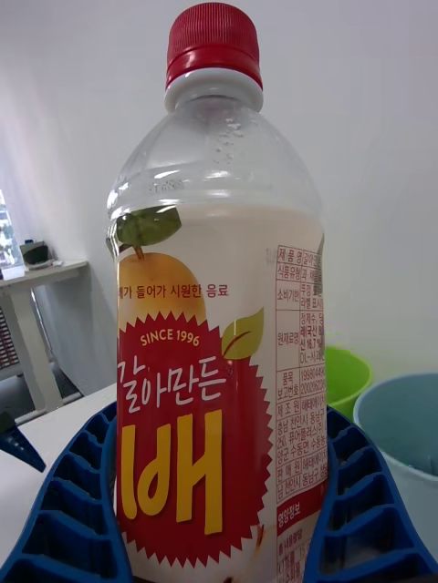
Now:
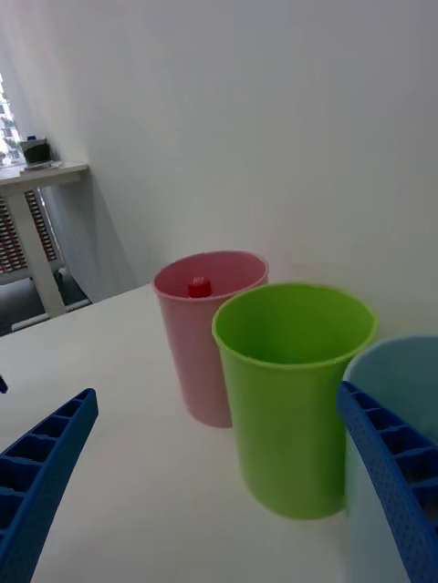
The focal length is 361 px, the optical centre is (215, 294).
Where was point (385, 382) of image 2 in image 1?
[390, 419]
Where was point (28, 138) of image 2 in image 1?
[26, 241]
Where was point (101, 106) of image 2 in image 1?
[103, 212]
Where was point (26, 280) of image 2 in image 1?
[13, 378]
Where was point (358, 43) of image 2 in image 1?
[323, 164]
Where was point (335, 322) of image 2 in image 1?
[338, 377]
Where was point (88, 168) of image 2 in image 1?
[87, 264]
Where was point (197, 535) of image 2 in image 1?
out of view
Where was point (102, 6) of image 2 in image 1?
[109, 139]
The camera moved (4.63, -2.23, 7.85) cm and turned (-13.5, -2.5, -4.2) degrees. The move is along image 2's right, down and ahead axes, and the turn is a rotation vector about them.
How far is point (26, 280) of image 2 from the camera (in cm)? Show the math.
Match in image 1: (13, 378)
Lens distortion: small
Without the rotation = (13, 378) rotated by (13.5, 2.5, 4.2) degrees = (35, 277)
Parallax in x = 35 - 26 = 9 px, too small to triangulate
Estimated depth: about 339.7 cm
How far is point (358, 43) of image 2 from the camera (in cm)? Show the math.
Match in image 1: (323, 164)
Lens distortion: too large to triangulate
Estimated depth: about 40.9 cm
